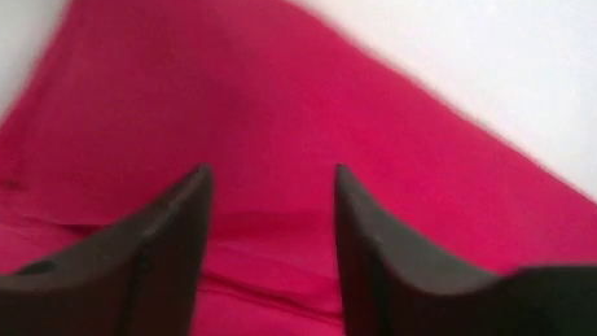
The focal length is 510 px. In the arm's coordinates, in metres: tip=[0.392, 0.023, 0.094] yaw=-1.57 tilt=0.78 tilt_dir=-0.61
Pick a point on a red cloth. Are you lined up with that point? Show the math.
Red cloth: at (176, 65)
Going straight down, the gripper lands at: (187, 112)
Gap right in the image ≈ -0.004 m
Gap up in the image ≈ 0.020 m
Image right, in the arm's axes = (cos(yaw), sin(yaw)) = (cos(-1.57), sin(-1.57)) = (0.001, -1.000)
Image up, in the arm's axes = (-sin(yaw), cos(yaw)) = (1.000, 0.001)
Move = gap right · image right + gap up · image up = -0.004 · (0.001, -1.000) + 0.020 · (1.000, 0.001) = (0.020, 0.004) m
New position = tip + move = (0.392, 0.023) + (0.020, 0.004) = (0.412, 0.027) m
Distance to move = √(0.020² + 0.004²) = 0.02040 m
Lined up (within 0.02 m)? 0.02040 ≥ 0.02, so no
